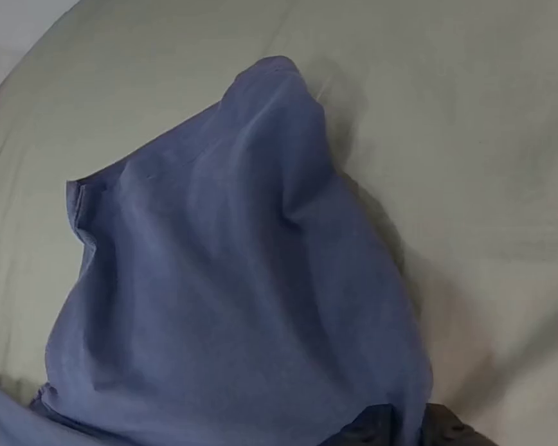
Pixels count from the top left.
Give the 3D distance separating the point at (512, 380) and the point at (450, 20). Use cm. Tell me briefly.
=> The 3D distance between the point at (512, 380) and the point at (450, 20) comes to 17.8 cm.
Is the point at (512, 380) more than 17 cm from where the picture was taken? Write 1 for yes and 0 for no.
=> 0
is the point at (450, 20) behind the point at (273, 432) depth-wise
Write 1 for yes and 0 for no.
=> 1
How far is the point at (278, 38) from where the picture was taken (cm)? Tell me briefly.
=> Looking through the camera, the point at (278, 38) is about 21.4 cm away.
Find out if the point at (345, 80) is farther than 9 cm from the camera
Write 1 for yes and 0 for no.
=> 1
